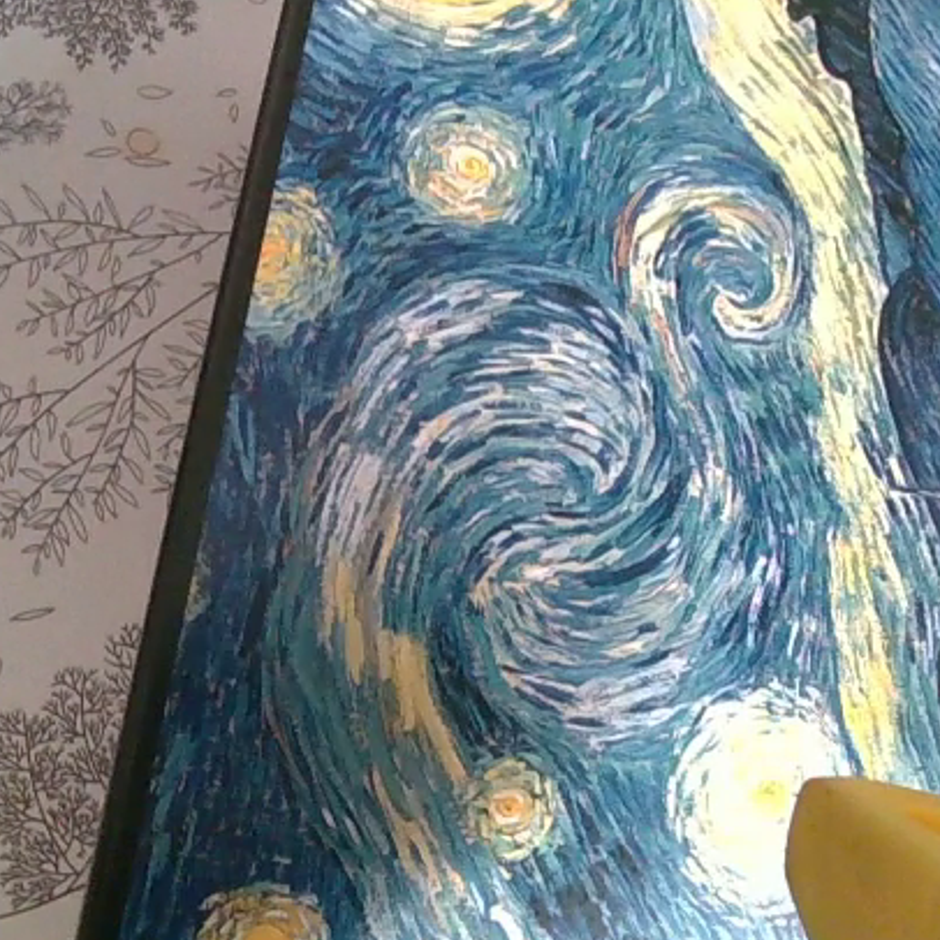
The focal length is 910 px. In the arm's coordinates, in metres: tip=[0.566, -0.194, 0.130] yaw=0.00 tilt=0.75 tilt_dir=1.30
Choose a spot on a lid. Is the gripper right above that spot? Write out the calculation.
Lid: pixel (540, 471)
Spot straight below the gripper: (341, 811)
Offset right in the image ≈ 0.028 m
Offset up in the image ≈ 0.045 m
Image right, in the arm's axes = (cos(yaw), sin(yaw)) = (cos(0.00), sin(0.00)) = (1.000, 0.000)
Image up, in the arm's axes = (-sin(yaw), cos(yaw)) = (0.000, 1.000)
Move = offset right * image right + offset up * image up = 0.028 * (1.000, 0.000) + 0.045 * (0.000, 1.000) = (0.028, 0.045) m
Goal = tip + move = (0.566, -0.194) + (0.028, 0.045) = (0.594, -0.149) m
Distance to move = sqrt(0.028^2 + 0.045^2) = 0.053 m
Lined up (within 0.02 m)? 0.053 >= 0.02, so no
